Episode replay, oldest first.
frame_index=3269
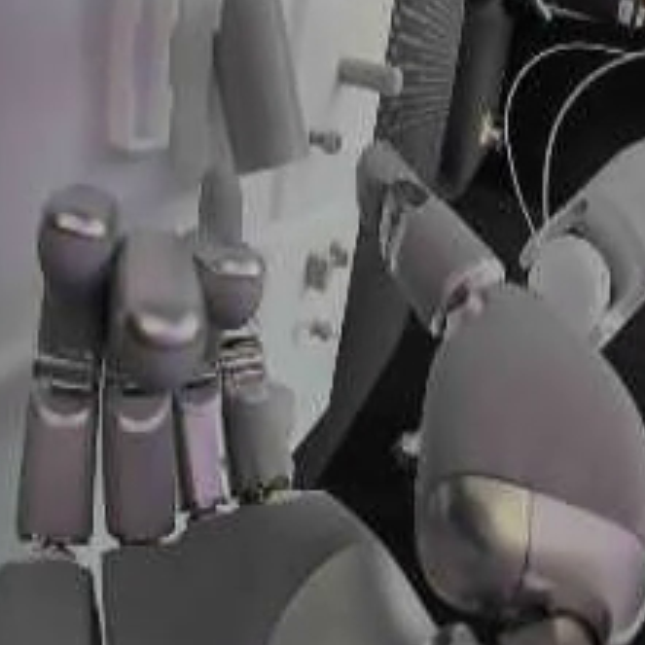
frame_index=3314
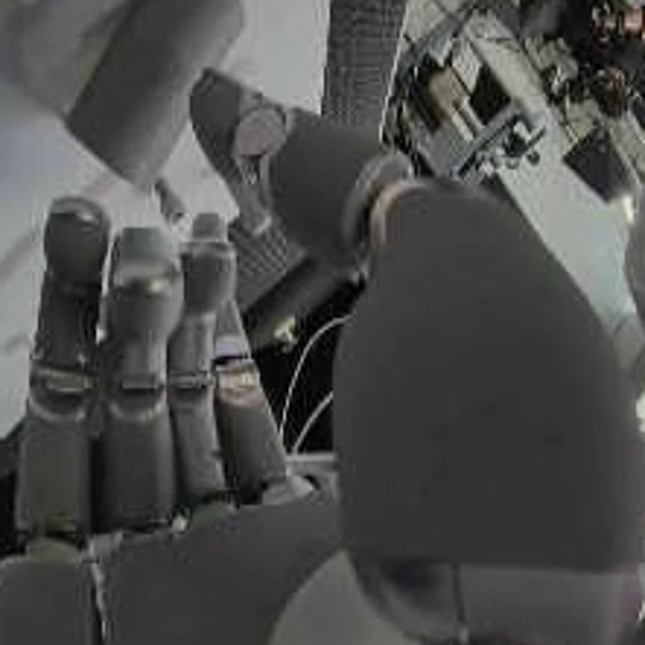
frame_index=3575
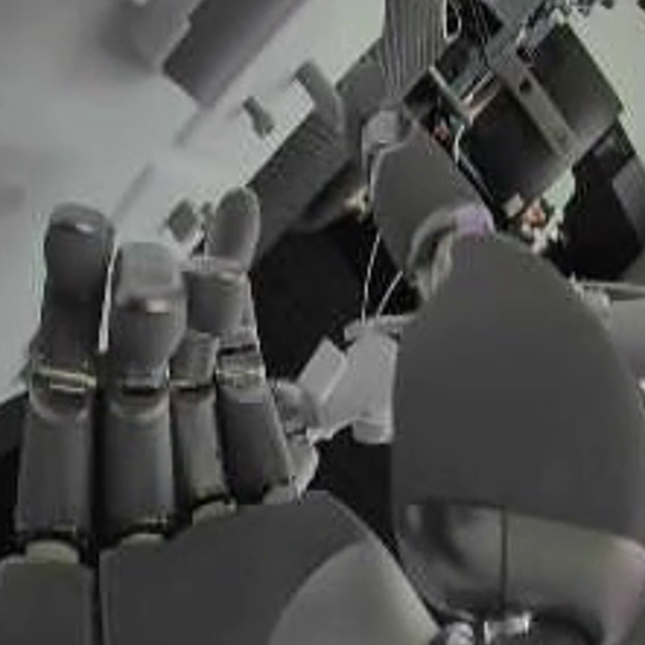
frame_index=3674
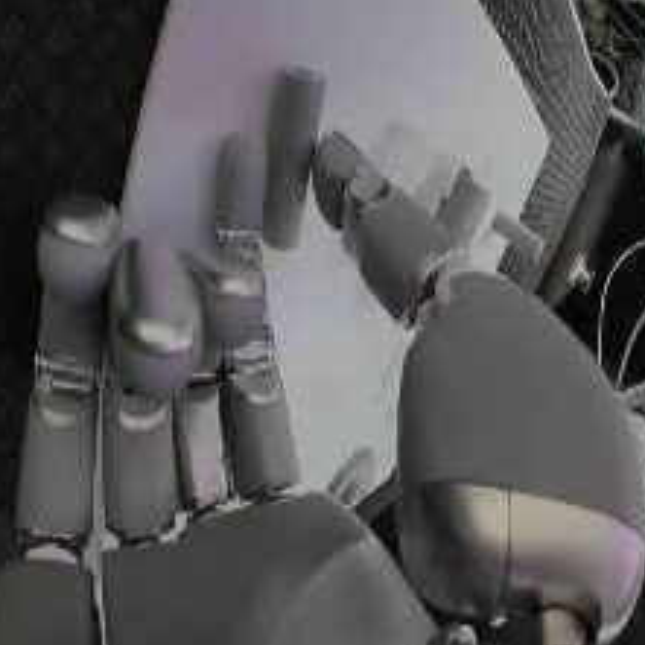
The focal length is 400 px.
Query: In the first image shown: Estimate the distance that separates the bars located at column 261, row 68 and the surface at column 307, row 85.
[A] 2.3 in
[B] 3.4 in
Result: B
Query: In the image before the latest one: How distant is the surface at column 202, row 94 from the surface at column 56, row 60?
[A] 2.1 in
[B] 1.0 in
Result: A
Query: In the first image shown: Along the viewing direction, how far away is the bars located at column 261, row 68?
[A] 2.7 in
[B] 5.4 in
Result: B
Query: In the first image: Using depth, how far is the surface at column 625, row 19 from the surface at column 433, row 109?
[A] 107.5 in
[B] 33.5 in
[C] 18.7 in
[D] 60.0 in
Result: B
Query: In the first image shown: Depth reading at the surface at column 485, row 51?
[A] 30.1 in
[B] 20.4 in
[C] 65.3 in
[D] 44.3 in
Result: D
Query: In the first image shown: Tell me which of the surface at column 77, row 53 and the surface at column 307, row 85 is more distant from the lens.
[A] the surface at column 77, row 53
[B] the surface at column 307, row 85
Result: B
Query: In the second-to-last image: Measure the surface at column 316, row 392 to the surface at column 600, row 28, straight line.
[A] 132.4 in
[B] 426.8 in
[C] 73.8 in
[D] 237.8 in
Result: A
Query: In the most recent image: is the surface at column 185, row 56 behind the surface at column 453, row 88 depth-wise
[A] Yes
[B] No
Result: B
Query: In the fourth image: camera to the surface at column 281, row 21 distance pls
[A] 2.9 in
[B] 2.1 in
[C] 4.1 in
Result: C
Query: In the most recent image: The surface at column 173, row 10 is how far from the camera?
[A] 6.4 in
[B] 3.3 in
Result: B
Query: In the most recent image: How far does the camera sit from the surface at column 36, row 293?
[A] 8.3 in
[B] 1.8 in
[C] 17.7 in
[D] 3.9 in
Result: D
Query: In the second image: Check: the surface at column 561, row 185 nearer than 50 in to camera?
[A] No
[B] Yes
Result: A
